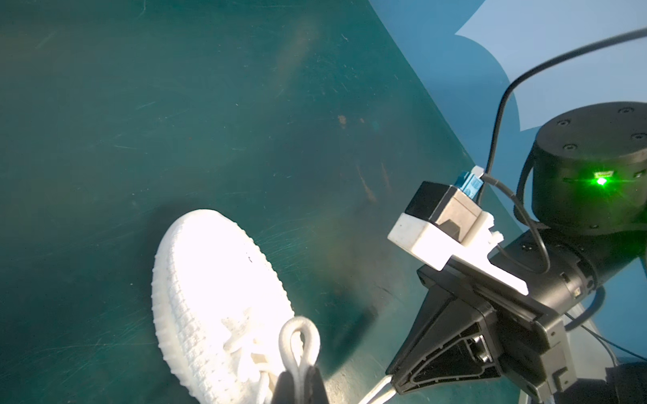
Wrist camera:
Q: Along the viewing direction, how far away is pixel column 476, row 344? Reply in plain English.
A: It's about 0.200 m away.
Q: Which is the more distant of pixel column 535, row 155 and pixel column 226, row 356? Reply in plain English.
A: Pixel column 535, row 155 is the farther one.
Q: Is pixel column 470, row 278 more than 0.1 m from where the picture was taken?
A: yes
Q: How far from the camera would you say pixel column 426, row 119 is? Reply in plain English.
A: It's about 0.525 m away.
